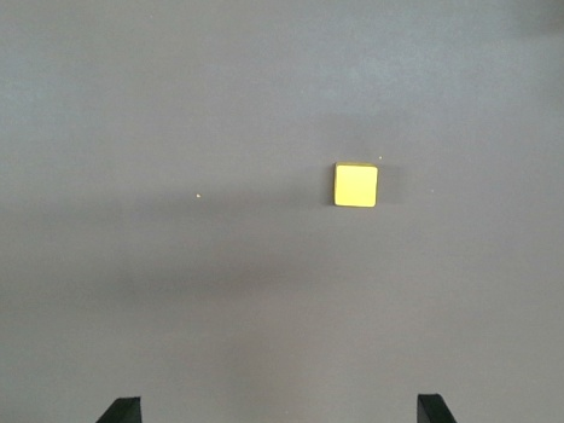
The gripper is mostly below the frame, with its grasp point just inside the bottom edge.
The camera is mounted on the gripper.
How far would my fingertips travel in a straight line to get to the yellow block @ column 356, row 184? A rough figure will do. 44cm
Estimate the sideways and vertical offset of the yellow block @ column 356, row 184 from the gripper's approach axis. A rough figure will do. right 7cm, up 7cm
